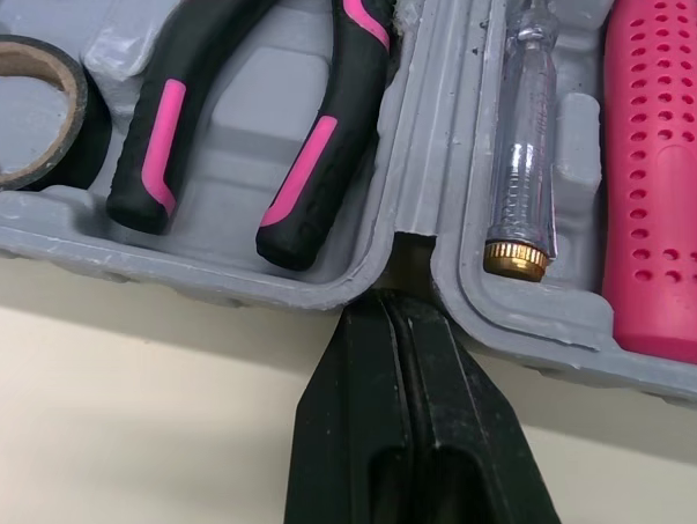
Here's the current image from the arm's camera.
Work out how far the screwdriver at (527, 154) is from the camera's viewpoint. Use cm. 9.6 centimetres
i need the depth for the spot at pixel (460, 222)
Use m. 0.083 metres
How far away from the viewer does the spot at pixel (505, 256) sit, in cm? 8.7 centimetres
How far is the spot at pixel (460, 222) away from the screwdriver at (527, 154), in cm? 2.7 centimetres
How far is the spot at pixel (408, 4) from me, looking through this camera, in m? 0.105 metres
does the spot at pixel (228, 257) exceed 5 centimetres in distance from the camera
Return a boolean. True
